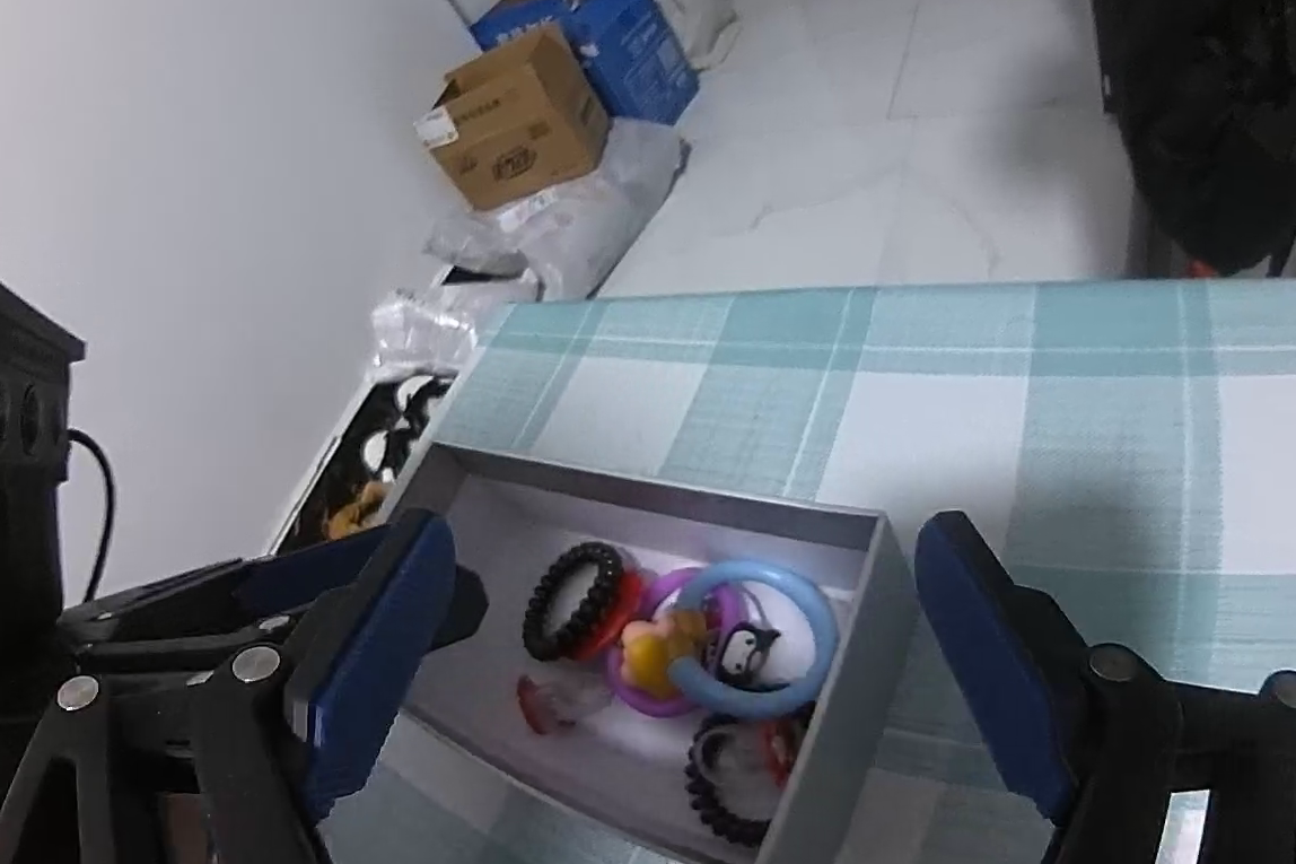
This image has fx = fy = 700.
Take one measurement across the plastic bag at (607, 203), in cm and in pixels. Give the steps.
True size: about 40.1 cm
Endpoints: (487, 273), (683, 160)
Size in pixels = sqrt((683 - 487)^2 + (273 - 160)^2) = 226 px
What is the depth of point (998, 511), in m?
0.209
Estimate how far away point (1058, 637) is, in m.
0.071
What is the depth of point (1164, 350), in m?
0.212
